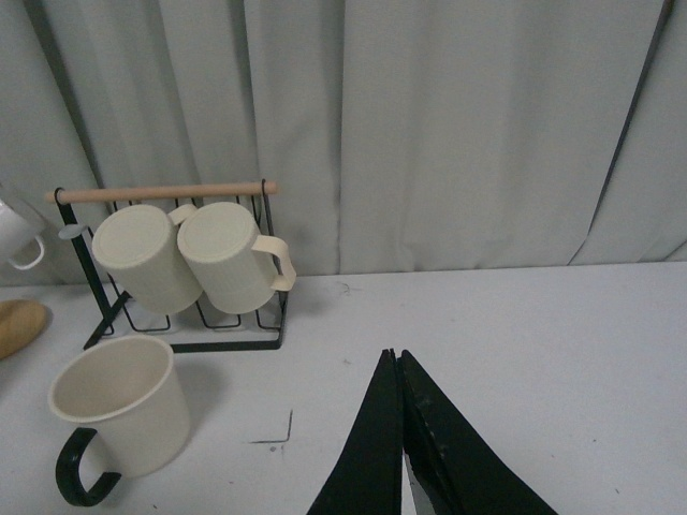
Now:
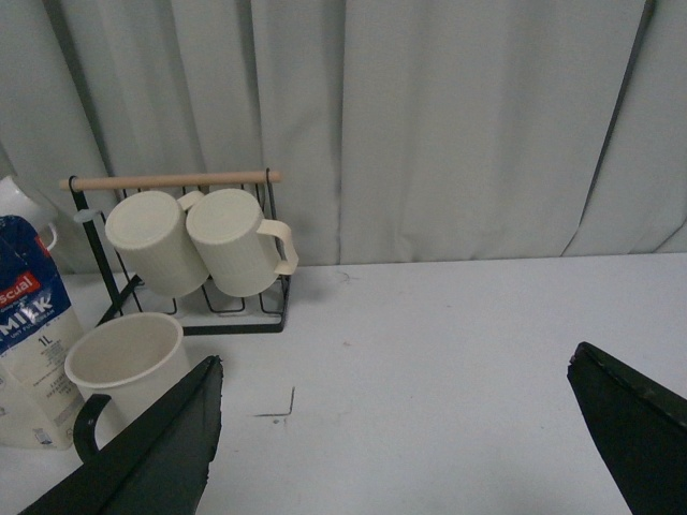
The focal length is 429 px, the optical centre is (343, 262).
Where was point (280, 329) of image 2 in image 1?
[278, 346]
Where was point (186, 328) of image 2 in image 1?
[179, 347]
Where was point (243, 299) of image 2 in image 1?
[238, 316]
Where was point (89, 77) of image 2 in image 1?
[75, 84]
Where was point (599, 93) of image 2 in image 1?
[612, 98]
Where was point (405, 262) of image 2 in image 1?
[407, 271]
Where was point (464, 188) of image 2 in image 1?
[469, 196]
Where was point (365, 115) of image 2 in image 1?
[366, 122]
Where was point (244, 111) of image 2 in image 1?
[238, 118]
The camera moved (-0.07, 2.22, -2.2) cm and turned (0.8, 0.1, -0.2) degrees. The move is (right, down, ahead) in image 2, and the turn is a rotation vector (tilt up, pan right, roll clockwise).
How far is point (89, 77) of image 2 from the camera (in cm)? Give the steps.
Match in image 1: (75, 84)
Lens distortion: small
Without the rotation = (75, 84) rotated by (-0.8, -0.1, 0.2) degrees = (76, 90)
Shift in x = 76 - 89 = -13 px
Pixels from centre = 76 - 343 = -267 px
Depth = (focal length * move right - pixels from centre * move ahead) / shift = (429 * (-0.07) - (-267) * (-2.2)) / (-13) = (-30.03 - 587.4) / (-13) = -617.43 / (-13) = 47.5 cm
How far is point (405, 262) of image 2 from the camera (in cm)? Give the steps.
Match in image 1: (407, 271)
Lens distortion: small
Without the rotation = (407, 271) rotated by (-0.8, -0.1, 0.2) degrees = (406, 277)
Shift in y = 277 - 262 = 15 px
Pixels from centre = 277 - 262 = 15 px
Depth = (focal length * move down - pixels from centre * move ahead) / shift = (429 * 2.22 - 15 * (-2.2)) / 15 = (952.38 - (-33)) / 15 = 985.38 / 15 = 65.7 cm
